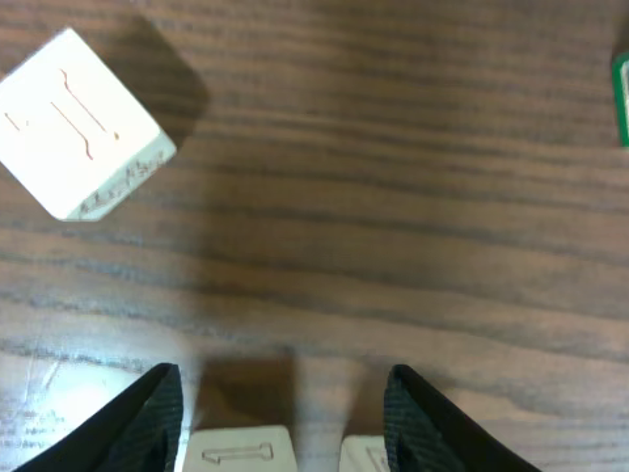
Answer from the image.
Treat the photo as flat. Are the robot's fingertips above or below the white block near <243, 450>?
above

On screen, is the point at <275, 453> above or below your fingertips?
below

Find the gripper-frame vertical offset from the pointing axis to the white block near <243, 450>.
down: 30 mm

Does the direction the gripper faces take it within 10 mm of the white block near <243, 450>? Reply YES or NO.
NO

